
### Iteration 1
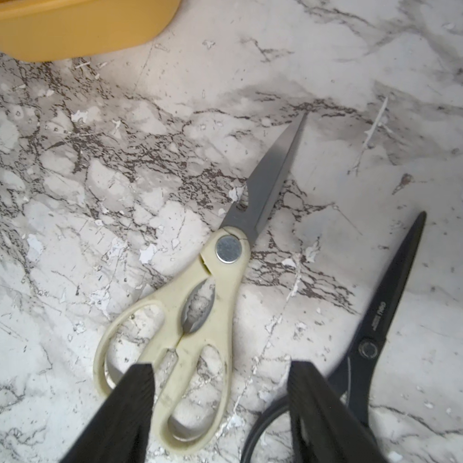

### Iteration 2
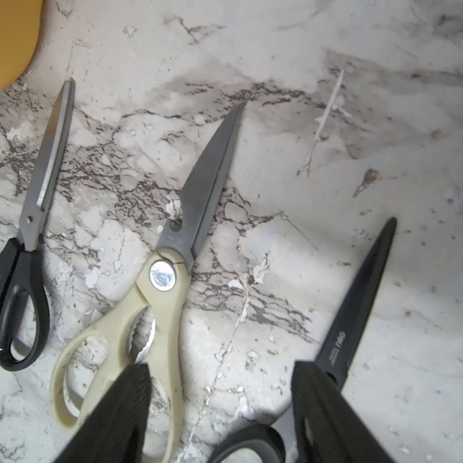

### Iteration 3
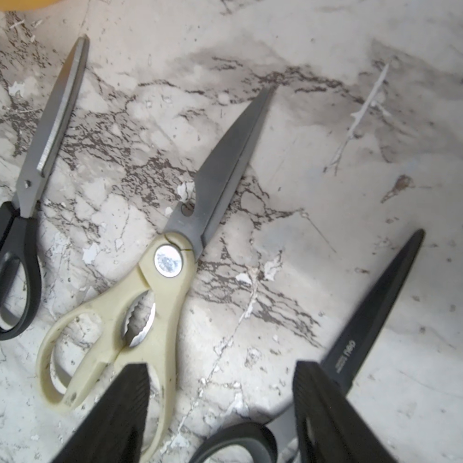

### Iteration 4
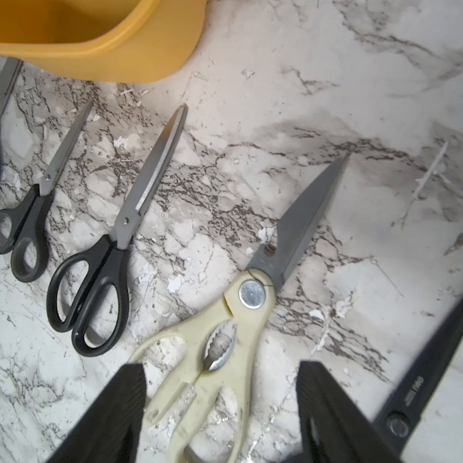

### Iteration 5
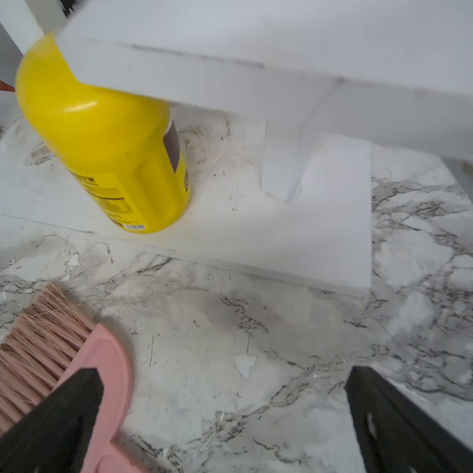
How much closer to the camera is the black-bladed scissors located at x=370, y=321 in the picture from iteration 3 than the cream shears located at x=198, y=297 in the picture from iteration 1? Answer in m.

0.057m.

